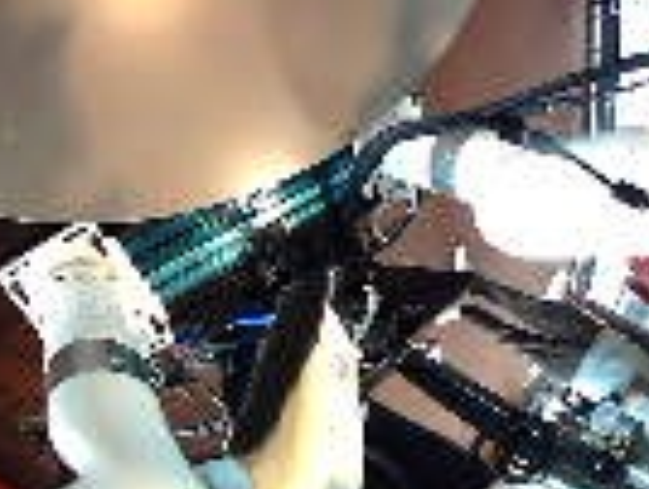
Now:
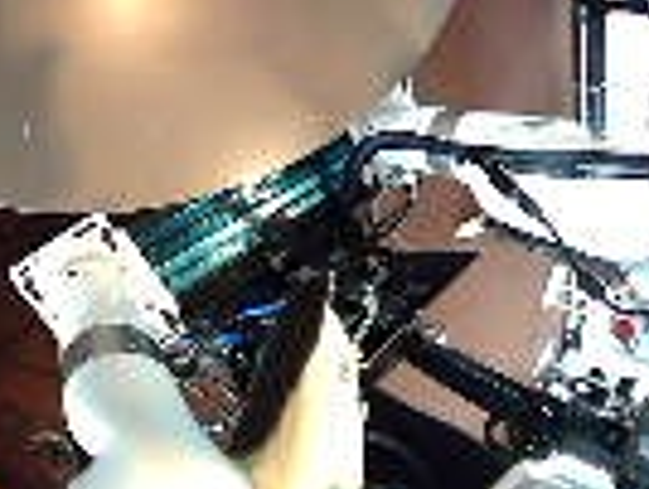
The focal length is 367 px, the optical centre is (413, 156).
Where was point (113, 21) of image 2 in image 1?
[107, 25]
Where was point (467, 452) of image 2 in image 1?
[456, 466]
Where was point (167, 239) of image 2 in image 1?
[157, 246]
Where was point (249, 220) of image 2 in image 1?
[244, 229]
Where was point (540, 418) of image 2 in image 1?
[528, 441]
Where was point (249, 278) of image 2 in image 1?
[240, 288]
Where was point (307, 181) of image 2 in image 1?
[308, 191]
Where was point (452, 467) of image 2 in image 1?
[439, 482]
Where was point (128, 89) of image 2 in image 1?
[120, 96]
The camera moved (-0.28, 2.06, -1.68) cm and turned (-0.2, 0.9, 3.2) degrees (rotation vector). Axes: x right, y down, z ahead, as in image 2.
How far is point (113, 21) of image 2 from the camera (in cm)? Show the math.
Same point in image 1: (107, 25)
Lens distortion: too large to triangulate
Estimated depth ~ 23.3 cm
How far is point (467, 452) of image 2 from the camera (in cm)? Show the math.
Same point in image 1: (456, 466)
Lens distortion: too large to triangulate
Estimated depth ~ 60.9 cm
